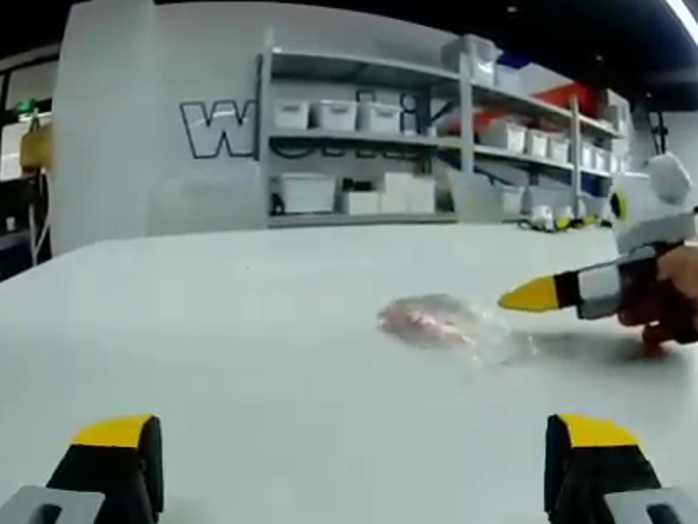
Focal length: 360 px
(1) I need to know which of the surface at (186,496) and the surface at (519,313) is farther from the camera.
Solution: The surface at (519,313) lies farther out.
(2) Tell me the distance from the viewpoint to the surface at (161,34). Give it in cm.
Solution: About 211.3 cm from the camera.
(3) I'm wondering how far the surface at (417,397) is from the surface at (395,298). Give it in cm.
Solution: About 19.5 cm.
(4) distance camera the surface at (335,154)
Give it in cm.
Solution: The depth is 290.0 cm.
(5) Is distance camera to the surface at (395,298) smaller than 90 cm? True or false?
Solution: true
